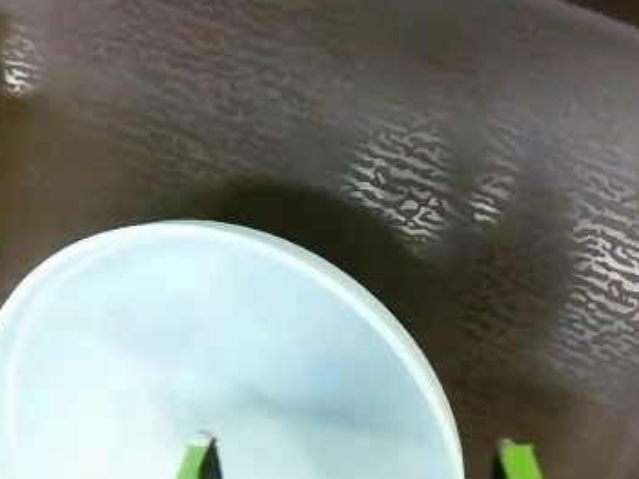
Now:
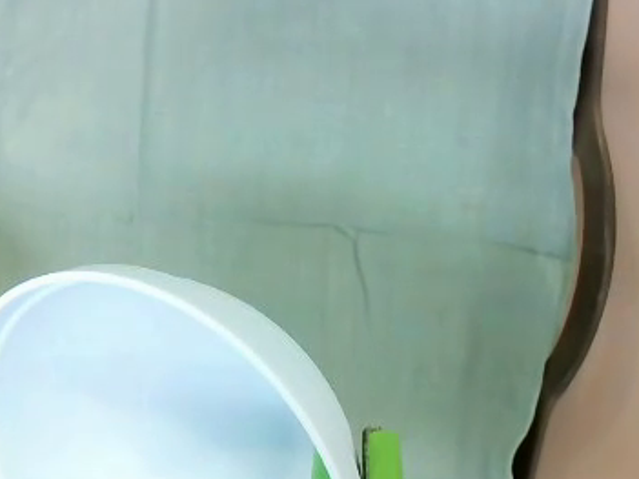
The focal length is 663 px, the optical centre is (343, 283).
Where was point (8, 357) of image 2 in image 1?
moved
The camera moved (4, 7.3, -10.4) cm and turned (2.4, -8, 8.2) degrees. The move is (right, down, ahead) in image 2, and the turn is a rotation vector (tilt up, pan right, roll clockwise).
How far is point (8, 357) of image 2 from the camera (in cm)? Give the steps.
In image 1: it moved, so can't triangulate
Depth ≈ 16.1 cm
